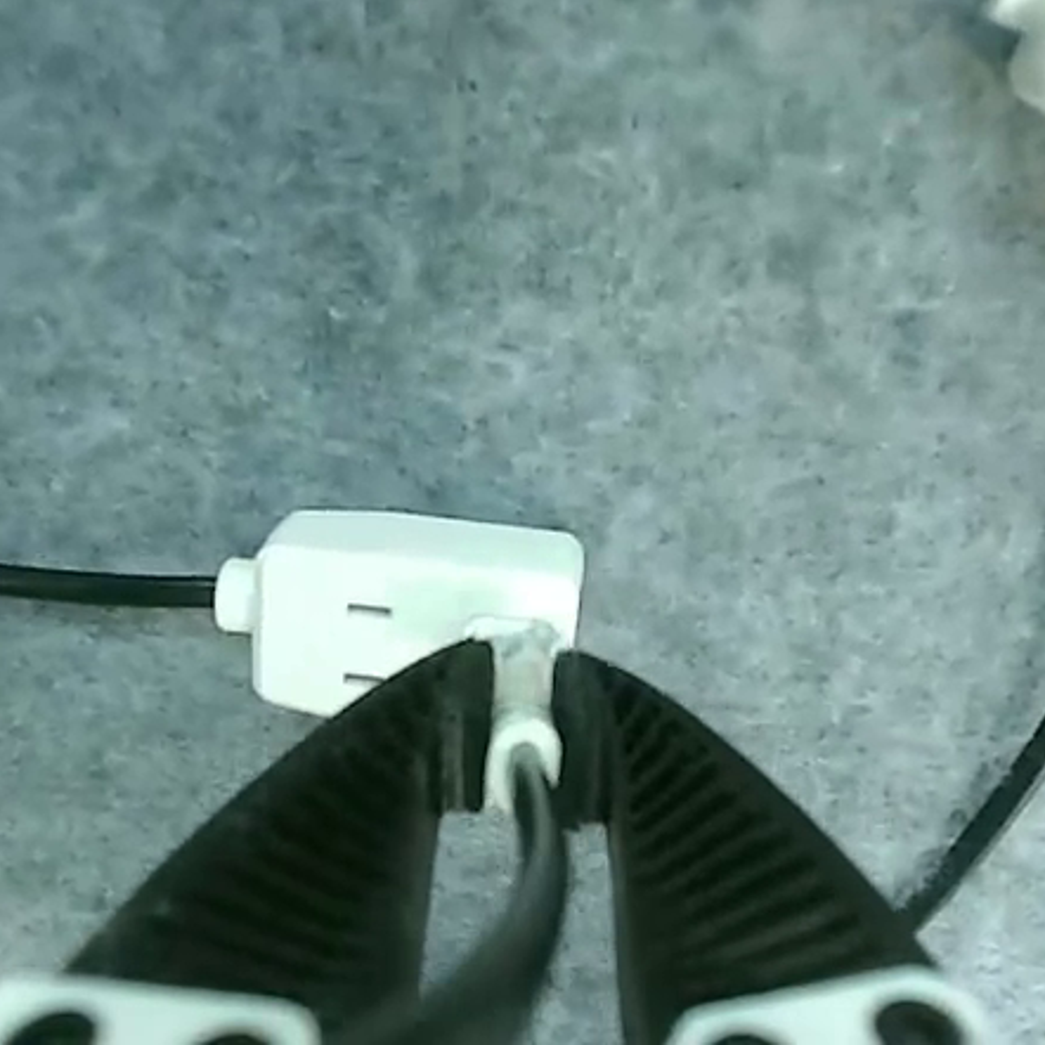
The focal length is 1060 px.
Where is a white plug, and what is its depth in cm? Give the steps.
Pixel: (346, 596)
Endpoints: (216, 613), (578, 613)
Size in pixels = 578 − 216 = 362 px
Actual size ≈ 5.7 cm
Distance from the camera = focal length × actual size / size in pixels = 1060 × 5.7 / 362 = 16.7 cm
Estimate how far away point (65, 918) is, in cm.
20.3
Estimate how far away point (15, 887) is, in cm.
20.1
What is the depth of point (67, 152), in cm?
15.4
